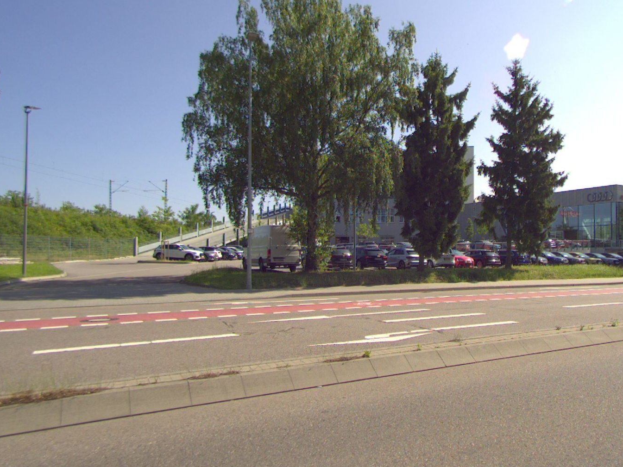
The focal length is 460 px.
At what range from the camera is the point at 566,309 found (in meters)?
10.3

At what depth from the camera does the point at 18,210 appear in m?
52.0

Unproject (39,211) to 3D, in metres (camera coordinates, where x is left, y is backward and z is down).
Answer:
(30.17, -54.45, -2.30)

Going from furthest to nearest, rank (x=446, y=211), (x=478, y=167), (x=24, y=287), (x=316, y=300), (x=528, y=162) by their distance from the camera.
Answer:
(x=478, y=167) → (x=528, y=162) → (x=446, y=211) → (x=24, y=287) → (x=316, y=300)

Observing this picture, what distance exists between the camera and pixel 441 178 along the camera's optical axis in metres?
23.7

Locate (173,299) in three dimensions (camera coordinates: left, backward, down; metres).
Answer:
(4.45, -15.33, 2.07)

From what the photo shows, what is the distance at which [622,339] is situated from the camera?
6.80m

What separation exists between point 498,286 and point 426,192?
6436 mm

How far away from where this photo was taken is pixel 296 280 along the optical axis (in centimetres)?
2036

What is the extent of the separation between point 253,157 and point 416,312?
1344cm

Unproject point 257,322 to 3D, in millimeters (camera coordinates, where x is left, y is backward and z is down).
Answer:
(1056, -9230, 1707)

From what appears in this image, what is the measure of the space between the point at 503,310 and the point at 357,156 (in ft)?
37.4

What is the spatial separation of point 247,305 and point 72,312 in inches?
166

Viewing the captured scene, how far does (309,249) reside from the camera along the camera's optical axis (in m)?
24.4

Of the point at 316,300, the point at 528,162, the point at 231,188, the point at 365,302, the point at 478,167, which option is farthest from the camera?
the point at 478,167

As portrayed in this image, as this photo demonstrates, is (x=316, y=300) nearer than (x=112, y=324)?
No

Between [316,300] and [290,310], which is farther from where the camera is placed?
[316,300]

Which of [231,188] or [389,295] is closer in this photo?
[389,295]

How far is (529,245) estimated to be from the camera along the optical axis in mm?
28384

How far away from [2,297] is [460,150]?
67.1ft

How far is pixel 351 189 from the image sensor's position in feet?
66.6

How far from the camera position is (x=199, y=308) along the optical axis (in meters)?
12.2

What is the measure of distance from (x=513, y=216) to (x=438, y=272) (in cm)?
753
